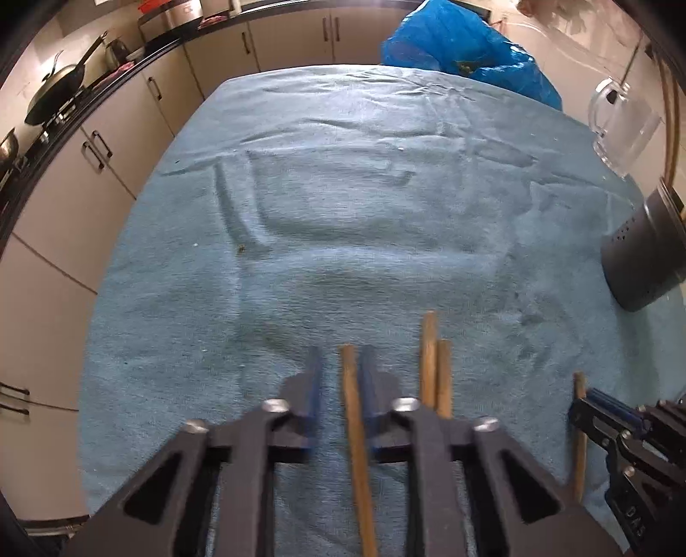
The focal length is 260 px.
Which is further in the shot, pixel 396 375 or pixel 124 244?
pixel 124 244

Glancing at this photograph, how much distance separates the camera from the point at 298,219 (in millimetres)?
164

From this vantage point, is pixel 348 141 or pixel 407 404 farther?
pixel 348 141

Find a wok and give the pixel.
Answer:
[56, 90]

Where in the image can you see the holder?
[639, 257]

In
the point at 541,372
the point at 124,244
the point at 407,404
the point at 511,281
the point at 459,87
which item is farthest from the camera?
the point at 459,87

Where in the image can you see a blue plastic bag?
(463, 47)

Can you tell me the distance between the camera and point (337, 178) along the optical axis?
7.02 inches

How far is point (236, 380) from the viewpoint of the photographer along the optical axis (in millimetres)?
125

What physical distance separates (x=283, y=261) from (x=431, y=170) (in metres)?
0.131

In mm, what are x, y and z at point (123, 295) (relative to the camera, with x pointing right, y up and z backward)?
(-161, -7, -146)

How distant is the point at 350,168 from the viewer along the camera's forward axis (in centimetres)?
18.3

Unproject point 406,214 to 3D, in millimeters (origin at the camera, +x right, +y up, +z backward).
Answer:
(43, 47, -163)

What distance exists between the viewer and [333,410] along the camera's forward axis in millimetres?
118

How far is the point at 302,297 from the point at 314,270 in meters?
0.017

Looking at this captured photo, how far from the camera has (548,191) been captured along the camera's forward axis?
6.88 inches

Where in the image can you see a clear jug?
(618, 124)

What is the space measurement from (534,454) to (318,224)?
19.7cm

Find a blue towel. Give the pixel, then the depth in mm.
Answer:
(343, 193), 172 mm

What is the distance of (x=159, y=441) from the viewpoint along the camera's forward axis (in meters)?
0.107

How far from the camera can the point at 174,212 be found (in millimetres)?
174

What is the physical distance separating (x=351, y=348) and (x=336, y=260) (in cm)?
5.1
